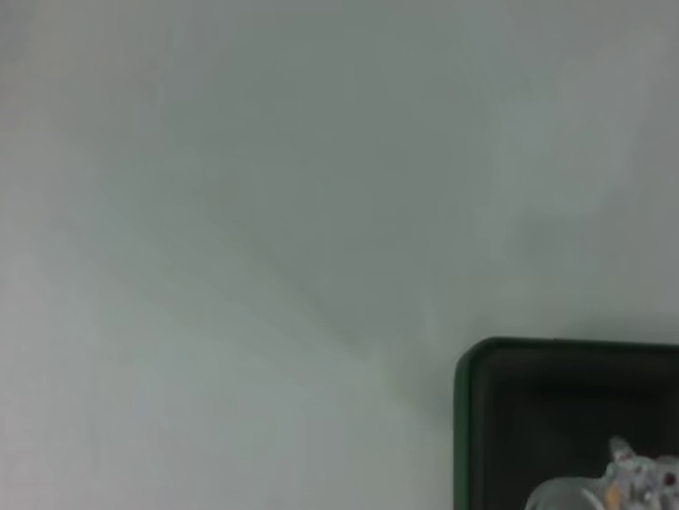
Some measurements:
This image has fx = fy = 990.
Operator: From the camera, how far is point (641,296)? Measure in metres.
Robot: Around 0.263 m
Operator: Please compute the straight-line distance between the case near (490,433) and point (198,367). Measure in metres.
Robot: Around 0.074 m
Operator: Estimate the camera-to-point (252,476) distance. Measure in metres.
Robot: Around 0.244 m
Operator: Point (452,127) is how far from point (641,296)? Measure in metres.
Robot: Around 0.067 m
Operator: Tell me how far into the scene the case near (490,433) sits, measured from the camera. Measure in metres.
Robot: Around 0.241 m
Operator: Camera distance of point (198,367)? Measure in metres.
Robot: Around 0.249 m
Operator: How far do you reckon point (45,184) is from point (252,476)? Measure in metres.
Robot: Around 0.091 m
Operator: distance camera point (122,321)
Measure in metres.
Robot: Around 0.251 m
